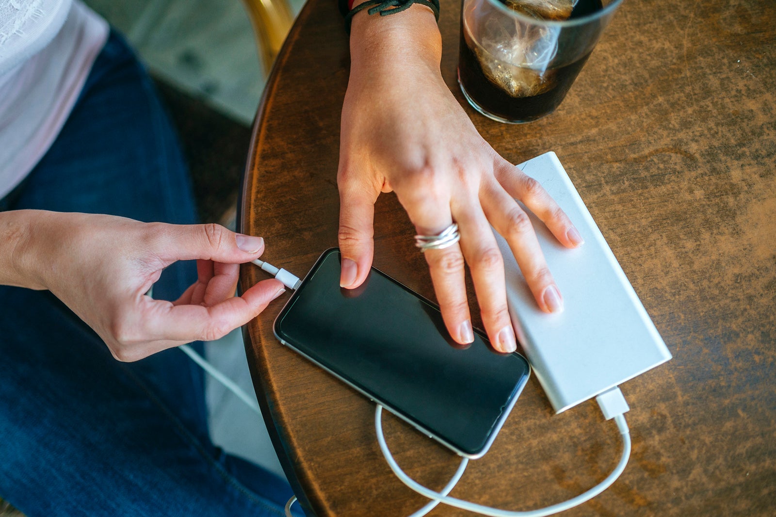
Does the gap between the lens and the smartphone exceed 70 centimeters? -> no
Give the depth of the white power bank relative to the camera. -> 31.3 centimeters
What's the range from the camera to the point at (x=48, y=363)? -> 40.6 centimeters
